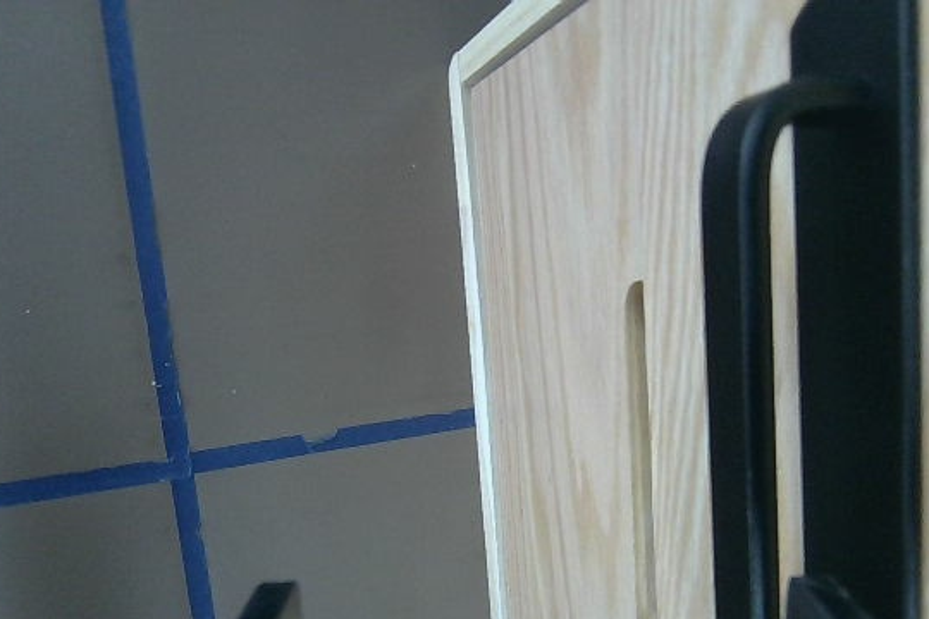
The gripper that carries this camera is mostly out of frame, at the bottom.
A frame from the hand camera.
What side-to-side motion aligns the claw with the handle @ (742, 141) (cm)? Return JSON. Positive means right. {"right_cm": 3.4}
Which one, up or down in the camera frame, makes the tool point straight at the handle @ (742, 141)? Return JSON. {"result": "up"}
